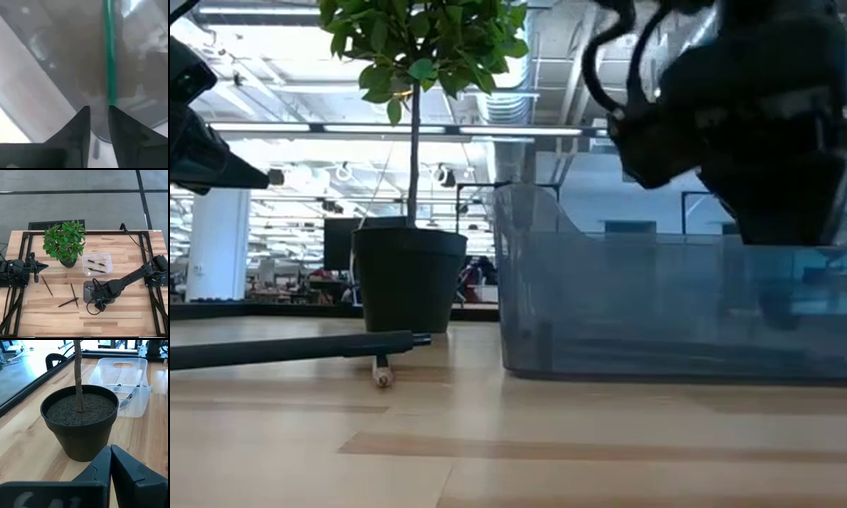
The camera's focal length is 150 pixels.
The straight-line distance between the gripper tips and the plant pot at pixel (80, 420) is 128 millimeters.
